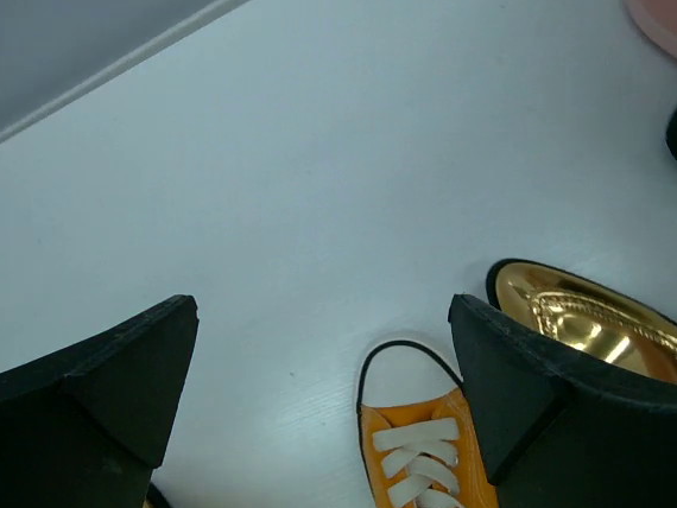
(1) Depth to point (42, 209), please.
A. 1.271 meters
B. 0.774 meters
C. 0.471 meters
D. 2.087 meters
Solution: C
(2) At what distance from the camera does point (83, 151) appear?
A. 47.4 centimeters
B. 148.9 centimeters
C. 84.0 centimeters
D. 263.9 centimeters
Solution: A
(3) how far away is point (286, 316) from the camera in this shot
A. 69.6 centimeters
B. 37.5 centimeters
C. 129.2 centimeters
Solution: B
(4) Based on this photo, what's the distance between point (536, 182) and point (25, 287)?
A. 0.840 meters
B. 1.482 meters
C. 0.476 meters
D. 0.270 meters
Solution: C
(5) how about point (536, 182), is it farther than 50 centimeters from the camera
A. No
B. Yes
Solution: A
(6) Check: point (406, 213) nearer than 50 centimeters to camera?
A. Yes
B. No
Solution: A
